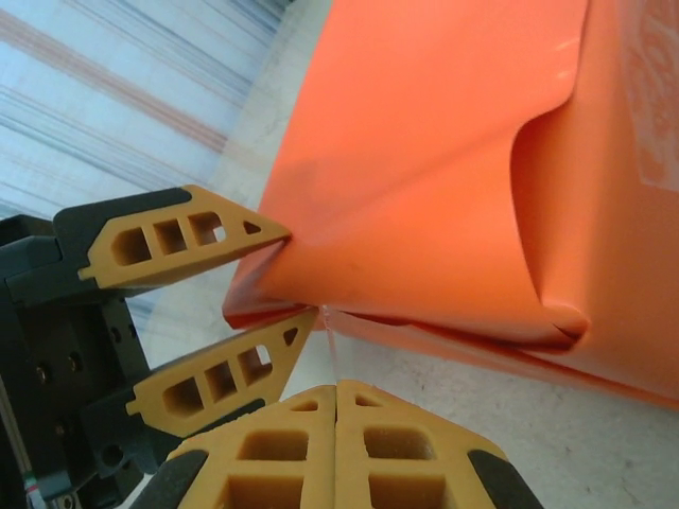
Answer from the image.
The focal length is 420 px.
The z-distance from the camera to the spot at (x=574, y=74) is 3 inches.
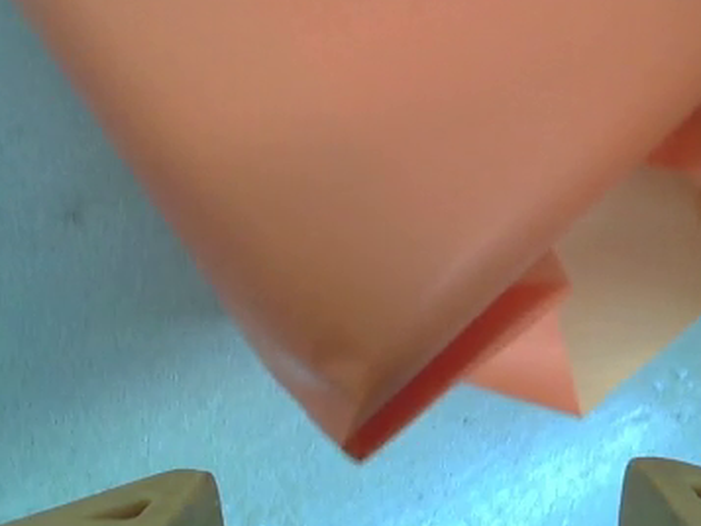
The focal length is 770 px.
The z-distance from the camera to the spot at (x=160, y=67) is 4 inches.
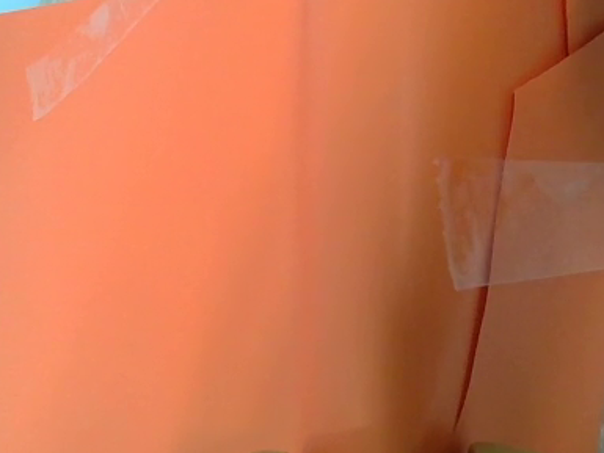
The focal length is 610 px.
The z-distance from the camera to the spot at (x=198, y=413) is 4 inches.
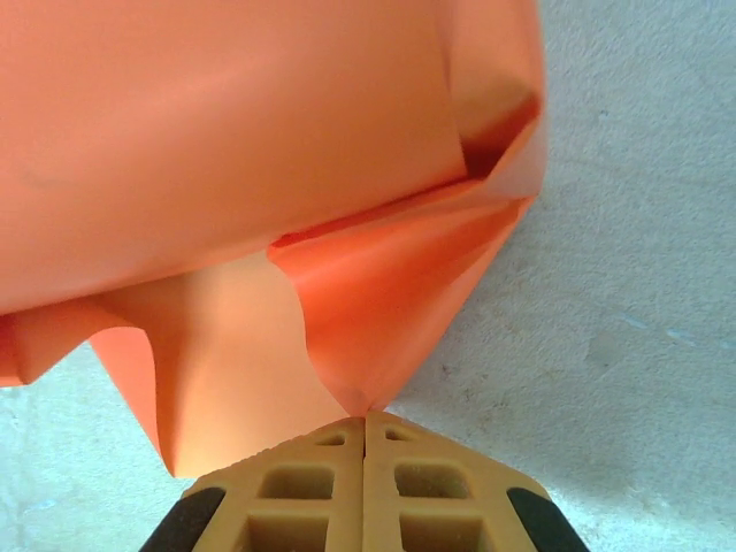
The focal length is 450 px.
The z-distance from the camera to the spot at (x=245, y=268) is 5 inches.
